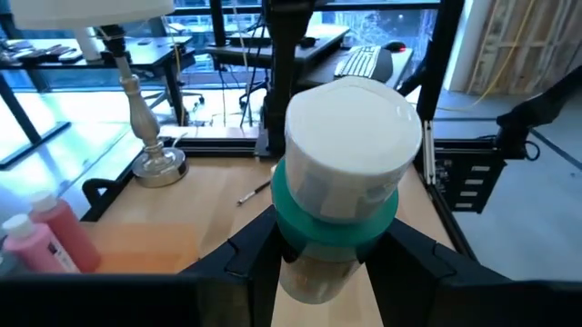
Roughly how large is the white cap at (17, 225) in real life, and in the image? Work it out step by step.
True size ≈ 3.2 cm
Edge pixels: (12, 217), (25, 237)
Size in pixels = √((25 - 12)² + (237 - 217)²) = 24 px
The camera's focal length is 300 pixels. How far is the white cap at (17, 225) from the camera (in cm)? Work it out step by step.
Distance = focal length · true size / size in pixels = 300 · 3.2 / 24 = 40.0 cm
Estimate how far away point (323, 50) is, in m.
1.236
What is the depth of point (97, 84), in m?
3.427
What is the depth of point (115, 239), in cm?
52.4
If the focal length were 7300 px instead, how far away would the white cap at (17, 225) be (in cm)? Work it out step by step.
Distance = focal length · true size / size in pixels = 7300 · 3.2 / 24 = 973.3 cm
